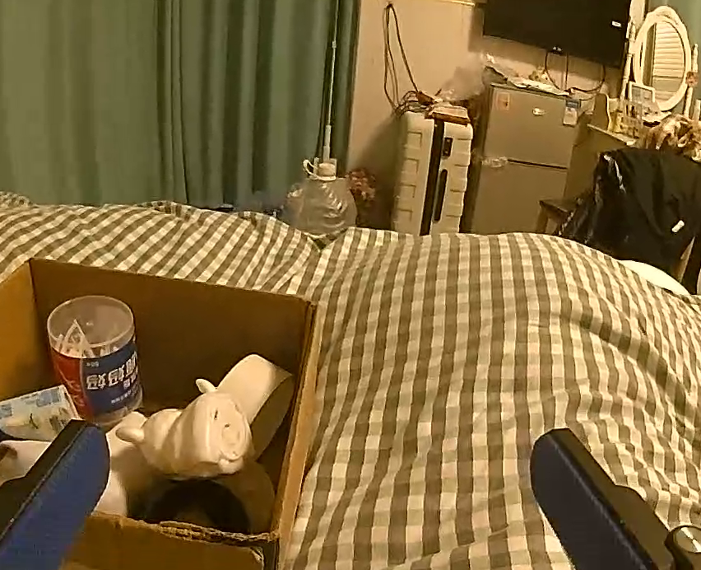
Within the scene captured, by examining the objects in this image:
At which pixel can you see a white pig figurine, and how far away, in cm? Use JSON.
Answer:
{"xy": [192, 434], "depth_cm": 23.7}

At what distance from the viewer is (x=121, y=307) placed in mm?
319

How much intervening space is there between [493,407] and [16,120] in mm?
1371

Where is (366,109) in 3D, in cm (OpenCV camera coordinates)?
(7.9, -80.2, 223.9)

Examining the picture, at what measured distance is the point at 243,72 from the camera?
2.17 metres

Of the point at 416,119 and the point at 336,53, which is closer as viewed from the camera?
the point at 416,119

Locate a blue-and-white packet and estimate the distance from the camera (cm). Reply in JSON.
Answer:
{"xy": [19, 413], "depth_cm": 23.4}

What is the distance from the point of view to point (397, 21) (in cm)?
205.7

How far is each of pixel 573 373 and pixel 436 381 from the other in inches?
3.89

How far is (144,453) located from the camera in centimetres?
24.9

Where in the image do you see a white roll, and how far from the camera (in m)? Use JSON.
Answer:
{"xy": [255, 383], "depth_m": 0.295}

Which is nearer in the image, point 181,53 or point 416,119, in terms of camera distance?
point 416,119

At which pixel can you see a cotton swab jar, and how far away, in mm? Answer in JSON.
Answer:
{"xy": [95, 358], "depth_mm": 284}

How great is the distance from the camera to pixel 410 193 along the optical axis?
6.477 feet

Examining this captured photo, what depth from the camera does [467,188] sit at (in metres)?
2.06

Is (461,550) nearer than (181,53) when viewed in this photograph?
Yes

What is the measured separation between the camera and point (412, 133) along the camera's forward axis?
6.121 feet

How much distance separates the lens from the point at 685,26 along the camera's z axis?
1.88m

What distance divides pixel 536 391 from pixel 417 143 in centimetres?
168.3

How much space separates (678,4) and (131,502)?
110.82 inches

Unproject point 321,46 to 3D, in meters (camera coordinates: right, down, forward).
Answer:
(-0.124, -1.089, 2.143)
